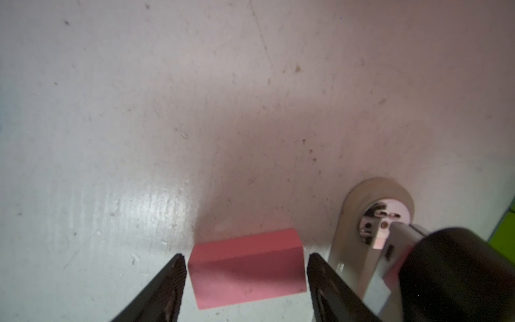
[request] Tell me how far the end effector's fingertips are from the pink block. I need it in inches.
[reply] 0.2 in.
